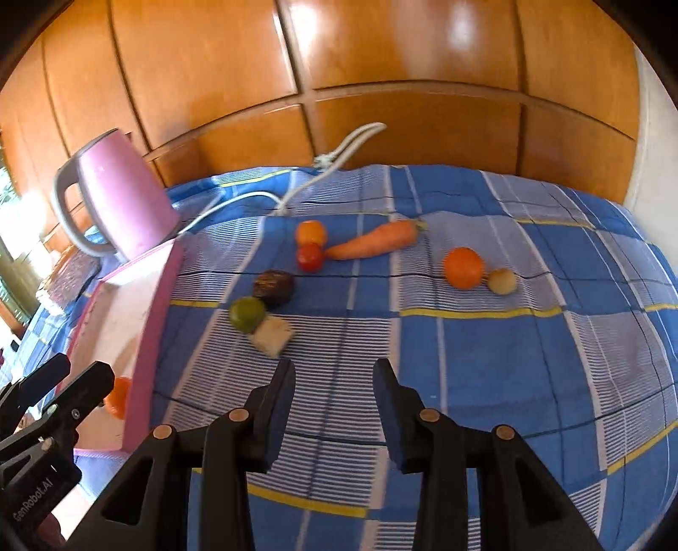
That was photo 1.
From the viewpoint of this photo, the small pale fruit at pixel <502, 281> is 19.6 centimetres away.
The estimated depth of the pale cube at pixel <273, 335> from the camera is 18.8 centimetres.
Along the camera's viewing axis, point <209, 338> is 22.4 centimetres out.
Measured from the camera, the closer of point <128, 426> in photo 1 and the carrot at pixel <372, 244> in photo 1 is point <128, 426> in photo 1.
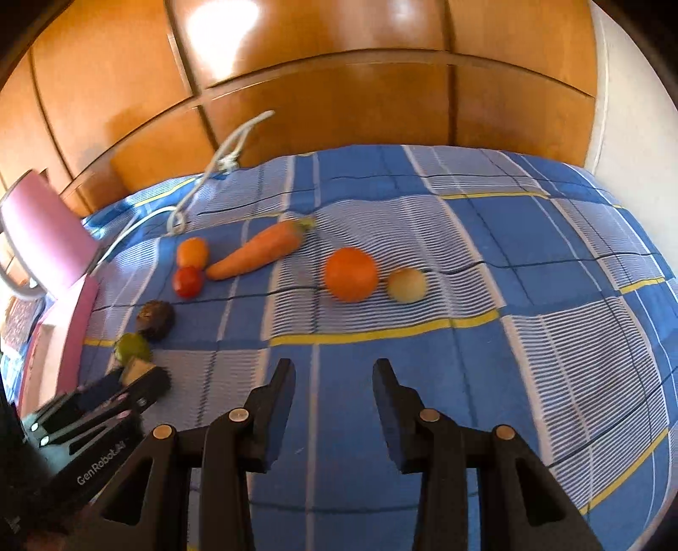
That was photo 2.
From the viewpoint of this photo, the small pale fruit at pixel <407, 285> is 16.8 centimetres away.
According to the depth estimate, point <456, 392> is 13.2 centimetres from the camera.
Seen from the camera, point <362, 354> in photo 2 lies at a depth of 16.0 centimetres.
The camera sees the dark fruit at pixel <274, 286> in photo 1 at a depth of 23.2 centimetres.
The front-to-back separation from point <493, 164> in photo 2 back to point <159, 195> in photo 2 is 9.0 centimetres.
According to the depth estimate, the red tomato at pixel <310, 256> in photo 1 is 25.7 centimetres from the camera.
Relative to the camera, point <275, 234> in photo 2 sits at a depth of 21.5 centimetres.
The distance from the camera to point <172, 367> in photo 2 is 17.4 centimetres.
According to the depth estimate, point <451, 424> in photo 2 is 7.1 centimetres from the camera.
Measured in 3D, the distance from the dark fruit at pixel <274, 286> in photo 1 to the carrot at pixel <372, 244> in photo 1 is 10.6 centimetres.
